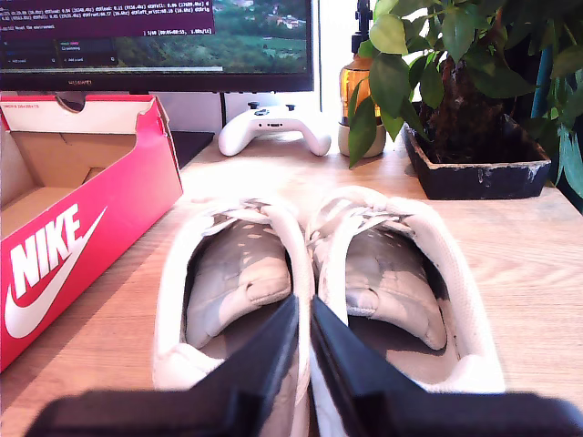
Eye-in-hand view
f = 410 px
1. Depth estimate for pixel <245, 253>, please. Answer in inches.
That's 9.7 inches.
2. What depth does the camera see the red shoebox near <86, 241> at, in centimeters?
Somewhere near 33.0 centimeters.
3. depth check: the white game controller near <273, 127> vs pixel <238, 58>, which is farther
My answer is the white game controller near <273, 127>.
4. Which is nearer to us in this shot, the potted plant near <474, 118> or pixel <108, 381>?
Pixel <108, 381> is the nearer one.
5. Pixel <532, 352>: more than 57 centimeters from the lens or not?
No
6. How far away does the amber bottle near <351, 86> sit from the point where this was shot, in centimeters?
50.0 centimeters.
